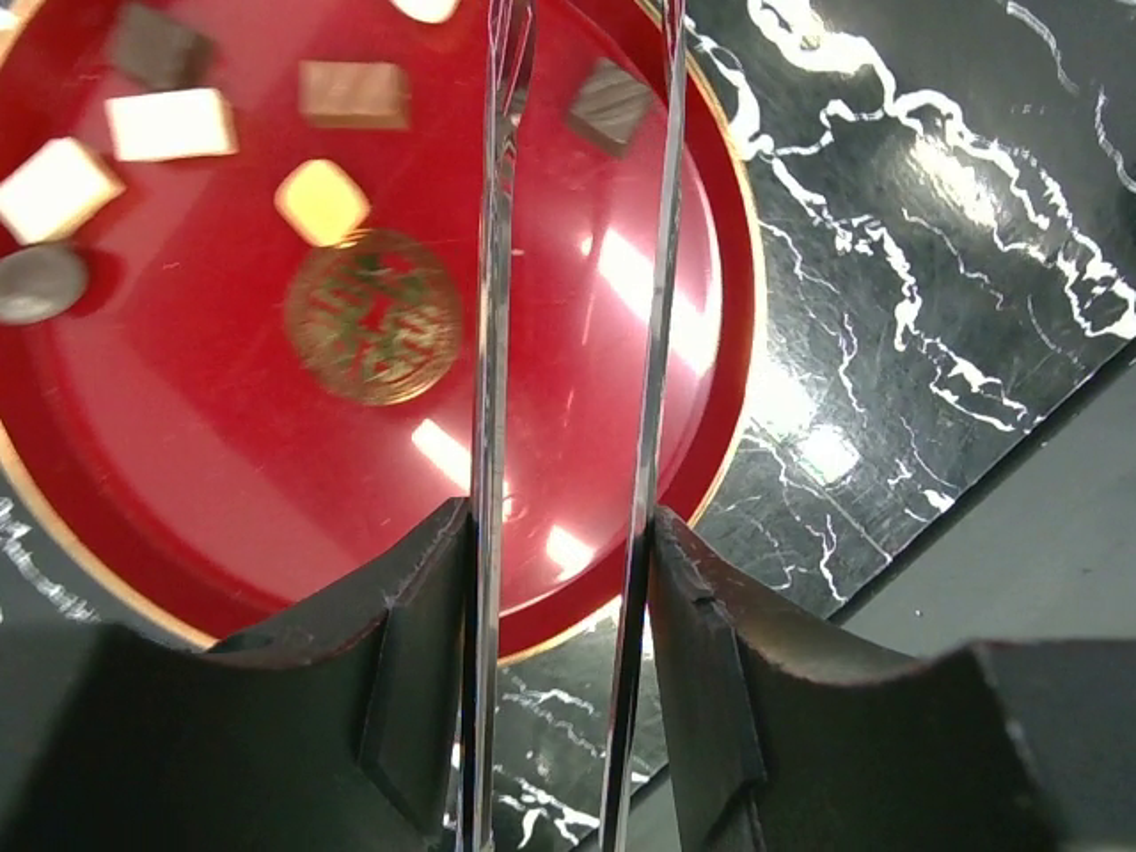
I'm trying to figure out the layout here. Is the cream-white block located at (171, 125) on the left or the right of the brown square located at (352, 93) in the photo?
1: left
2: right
1
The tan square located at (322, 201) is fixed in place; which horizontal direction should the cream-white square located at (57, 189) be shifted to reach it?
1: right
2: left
1
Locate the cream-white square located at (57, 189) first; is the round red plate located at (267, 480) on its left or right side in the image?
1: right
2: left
1
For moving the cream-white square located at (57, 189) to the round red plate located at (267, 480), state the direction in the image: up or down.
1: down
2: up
1
